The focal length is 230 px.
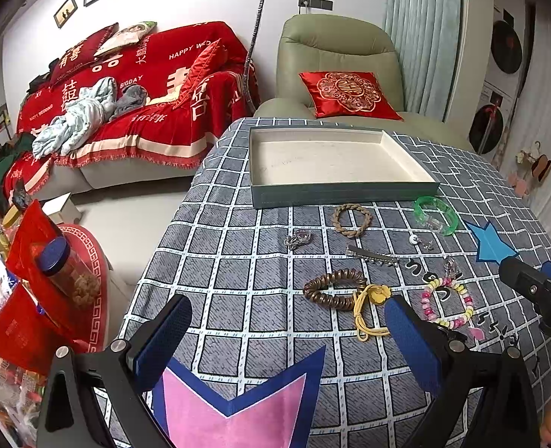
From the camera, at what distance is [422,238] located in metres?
0.257

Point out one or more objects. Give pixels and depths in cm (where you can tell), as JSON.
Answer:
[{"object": "empty shallow box", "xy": [334, 160], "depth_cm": 38.6}, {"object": "silver hair clip", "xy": [372, 255], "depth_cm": 23.3}, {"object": "green bangle", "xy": [436, 215]}, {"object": "red-covered sofa", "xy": [153, 126], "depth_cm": 90.4}, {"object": "dark coil bracelet", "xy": [334, 288]}, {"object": "braided brown bracelet", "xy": [352, 219]}]

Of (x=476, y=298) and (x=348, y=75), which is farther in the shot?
(x=348, y=75)

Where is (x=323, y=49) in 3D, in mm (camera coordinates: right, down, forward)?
(260, -1005, 1039)

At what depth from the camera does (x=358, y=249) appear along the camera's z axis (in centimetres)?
24.1

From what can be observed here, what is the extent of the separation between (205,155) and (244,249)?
819mm

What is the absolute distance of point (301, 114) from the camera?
2.652 ft

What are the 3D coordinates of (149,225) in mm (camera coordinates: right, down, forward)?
(-643, 6, 1065)

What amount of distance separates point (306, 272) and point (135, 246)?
1.030 meters

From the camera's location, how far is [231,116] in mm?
892

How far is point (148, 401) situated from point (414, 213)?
0.385 m

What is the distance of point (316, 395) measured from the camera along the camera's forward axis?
0.140m

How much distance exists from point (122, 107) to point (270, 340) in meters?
1.524

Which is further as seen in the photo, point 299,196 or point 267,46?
point 267,46

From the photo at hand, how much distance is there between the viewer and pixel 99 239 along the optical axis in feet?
3.278

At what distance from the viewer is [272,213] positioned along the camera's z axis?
0.292 meters

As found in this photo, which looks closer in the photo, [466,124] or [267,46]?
[466,124]

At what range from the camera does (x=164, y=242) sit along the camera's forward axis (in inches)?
9.82
